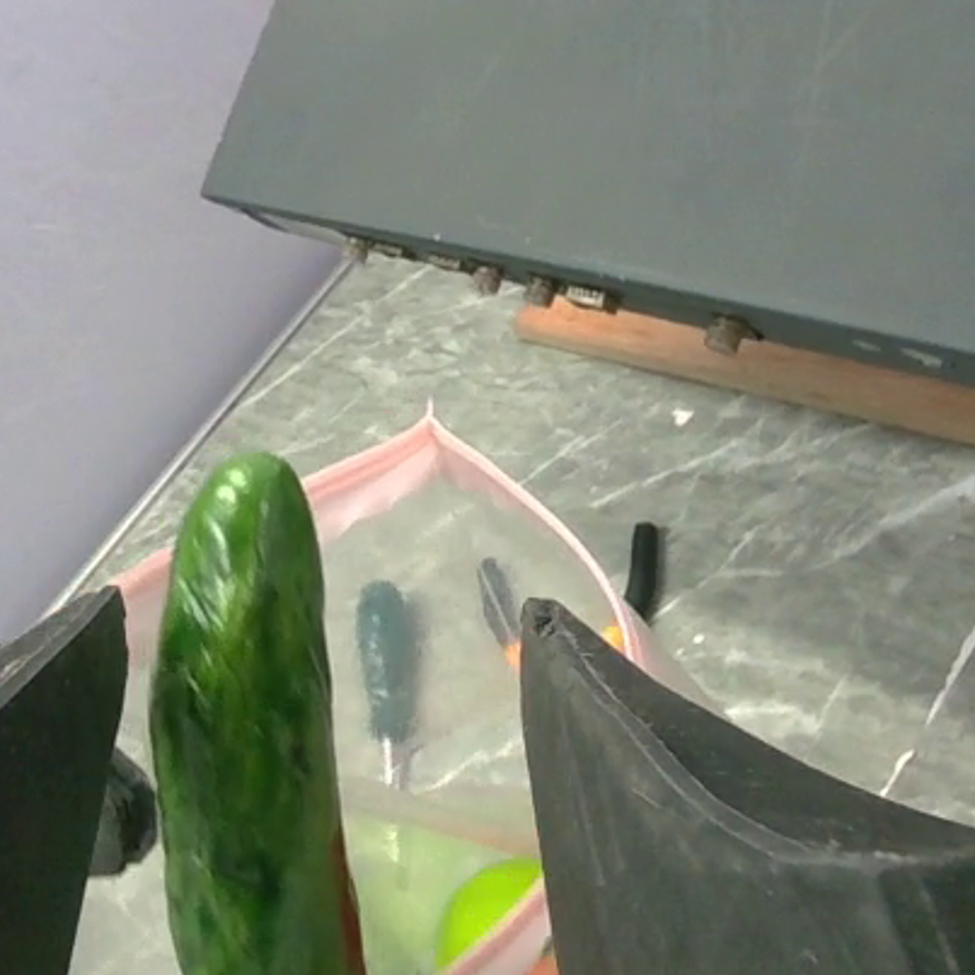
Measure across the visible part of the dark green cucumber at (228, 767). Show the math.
Real size ≈ 2.6 cm
Opposite edges: (155, 776), (335, 755)
Size in the image = √((335 − 155)² + (776 − 755)²) = 181 px
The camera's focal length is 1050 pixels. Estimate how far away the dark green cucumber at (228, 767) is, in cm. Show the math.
Depth = focal length × real size ÷ size in the image = 1050 × 2.6 ÷ 181 = 15.1 cm
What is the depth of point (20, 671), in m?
0.108
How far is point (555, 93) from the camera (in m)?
0.334
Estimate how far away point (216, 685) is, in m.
0.144
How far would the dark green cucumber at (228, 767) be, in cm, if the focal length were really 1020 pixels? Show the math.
Depth = focal length × real size ÷ size in the image = 1020 × 2.6 ÷ 181 = 14.7 cm
